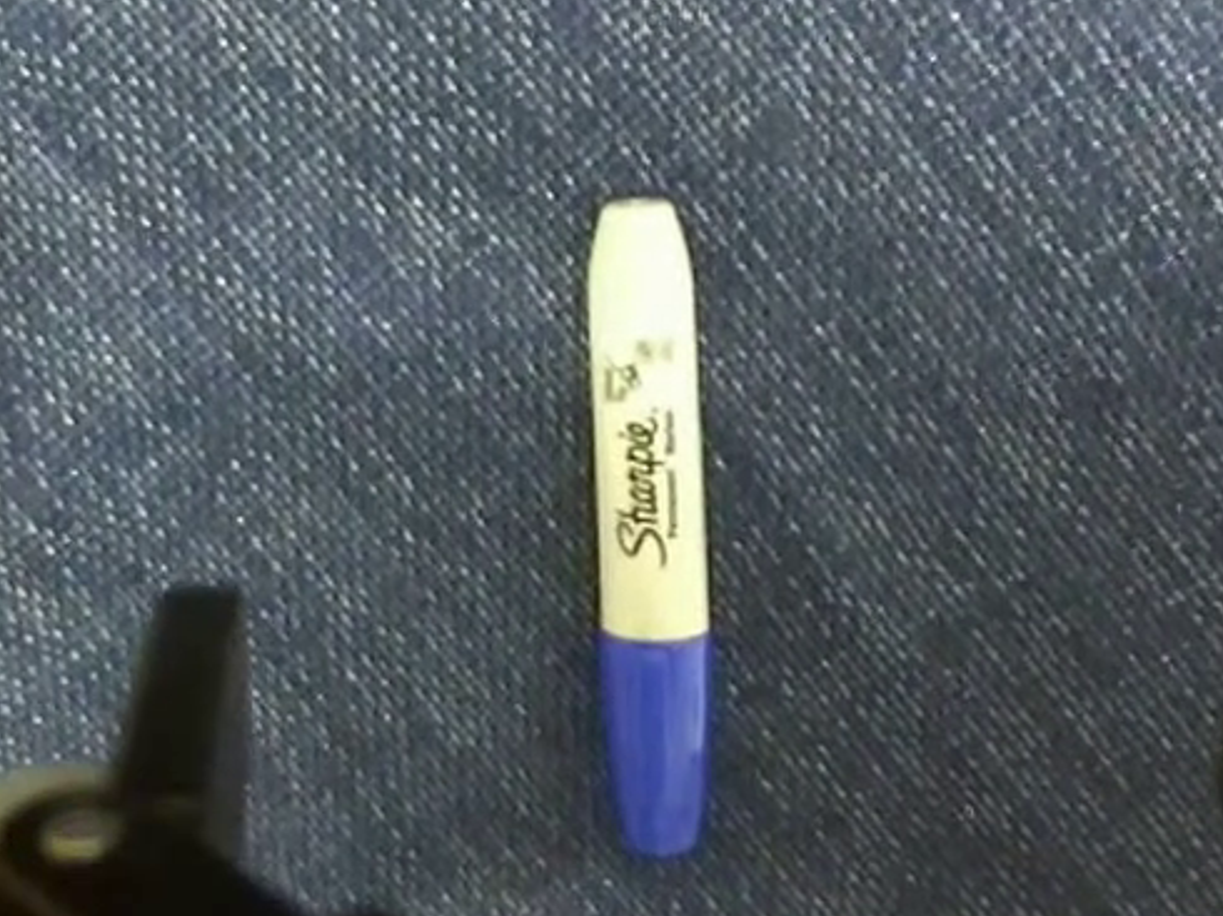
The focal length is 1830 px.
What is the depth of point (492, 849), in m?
0.403
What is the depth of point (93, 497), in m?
0.392
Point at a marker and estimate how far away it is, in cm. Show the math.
Pixel: (655, 647)
Edges: (639, 200), (660, 853)
Size in the image = √((660 − 639)² + (853 − 200)²) = 653 px
True size ≈ 13.6 cm
Depth = focal length × true size ÷ size in the image = 1830 × 13.6 ÷ 653 = 38.1 cm
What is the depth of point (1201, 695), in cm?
36.1
